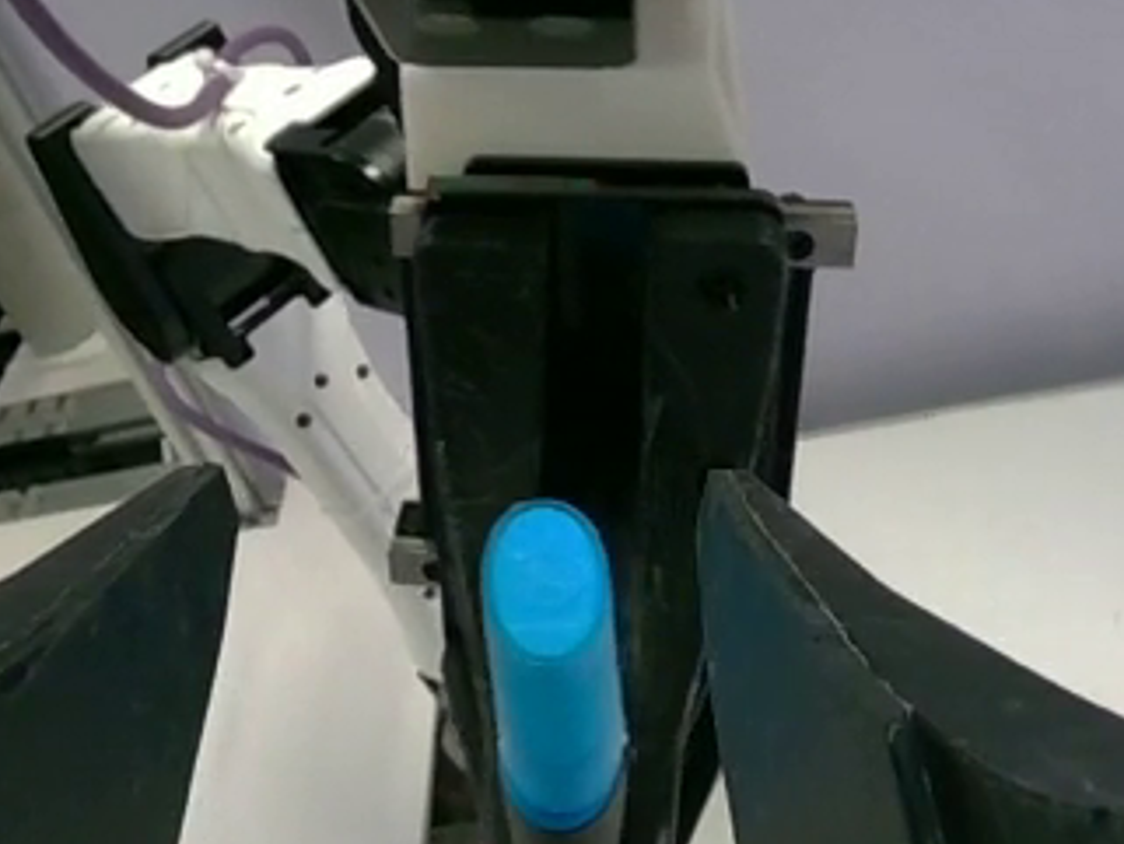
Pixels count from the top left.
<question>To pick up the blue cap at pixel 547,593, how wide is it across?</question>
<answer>~1.5 centimeters</answer>
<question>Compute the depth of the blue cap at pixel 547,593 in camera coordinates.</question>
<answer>~16.4 centimeters</answer>
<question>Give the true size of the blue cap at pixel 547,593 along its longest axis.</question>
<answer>~4.3 centimeters</answer>
